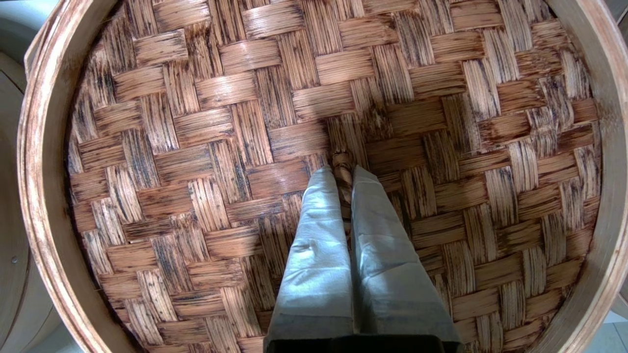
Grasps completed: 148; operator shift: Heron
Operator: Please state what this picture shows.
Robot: The picture shows a gripper with two silver-coloured fingers positioned over a round, brown woven item that has a raised rim.
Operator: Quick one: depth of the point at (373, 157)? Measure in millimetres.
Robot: 148mm
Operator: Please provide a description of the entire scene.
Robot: A round item woven from brown strips, with darker scorched-looking patches and a pale wooden rim, occupies most of the view. Two gripper fingers covered in a silvery material extend from the bottom edge towards a small loop near its centre. Pale surfaces are partly visible in the corners beyond the rim.
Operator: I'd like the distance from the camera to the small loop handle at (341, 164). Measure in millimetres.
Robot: 144mm
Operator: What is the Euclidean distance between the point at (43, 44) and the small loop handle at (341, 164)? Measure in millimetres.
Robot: 137mm
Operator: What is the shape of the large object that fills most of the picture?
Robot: The large object is round.
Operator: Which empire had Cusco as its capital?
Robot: Cusco was the capital of the Inca Empire.
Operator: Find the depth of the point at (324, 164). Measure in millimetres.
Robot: 147mm
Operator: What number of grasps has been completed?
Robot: A total of 148 grasps has been completed.
